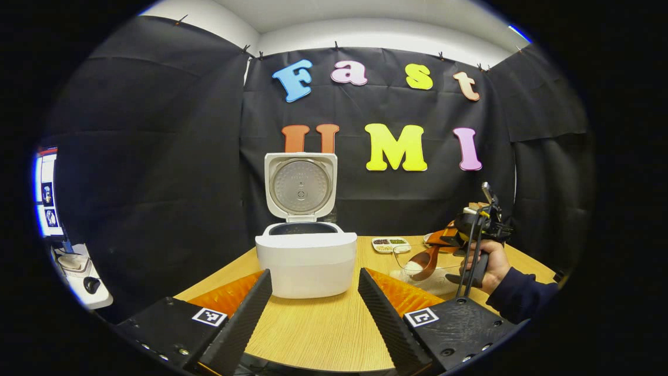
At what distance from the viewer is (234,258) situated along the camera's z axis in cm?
86.1

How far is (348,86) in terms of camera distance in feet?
2.988

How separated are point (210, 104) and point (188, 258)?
864mm

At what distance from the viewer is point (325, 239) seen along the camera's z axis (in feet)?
1.187

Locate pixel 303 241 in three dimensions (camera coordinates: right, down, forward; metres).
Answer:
(-0.059, 0.120, 0.350)

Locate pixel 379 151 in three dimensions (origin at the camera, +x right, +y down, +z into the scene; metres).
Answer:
(0.233, -0.209, 0.925)

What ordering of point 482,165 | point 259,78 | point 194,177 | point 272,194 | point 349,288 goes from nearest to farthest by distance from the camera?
point 349,288 → point 272,194 → point 194,177 → point 482,165 → point 259,78

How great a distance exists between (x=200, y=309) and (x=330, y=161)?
1.705 ft

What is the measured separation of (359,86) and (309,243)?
3.187 ft

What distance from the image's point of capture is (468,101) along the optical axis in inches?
31.18

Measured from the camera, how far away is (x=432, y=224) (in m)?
0.891

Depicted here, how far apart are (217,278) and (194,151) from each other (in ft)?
2.091

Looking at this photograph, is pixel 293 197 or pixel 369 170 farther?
pixel 369 170

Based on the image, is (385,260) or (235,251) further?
(235,251)

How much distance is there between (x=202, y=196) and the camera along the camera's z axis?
0.719 metres

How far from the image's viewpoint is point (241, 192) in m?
0.952

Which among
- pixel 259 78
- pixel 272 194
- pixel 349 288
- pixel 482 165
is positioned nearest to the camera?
pixel 349 288

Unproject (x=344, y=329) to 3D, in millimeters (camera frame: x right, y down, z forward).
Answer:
(25, 297, 251)

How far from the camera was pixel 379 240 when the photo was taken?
73.6 centimetres

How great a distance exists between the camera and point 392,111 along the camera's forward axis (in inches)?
35.54

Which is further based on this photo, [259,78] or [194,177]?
[259,78]

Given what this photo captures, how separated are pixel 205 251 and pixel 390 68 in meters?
1.526

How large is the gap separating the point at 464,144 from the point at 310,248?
3.242 feet
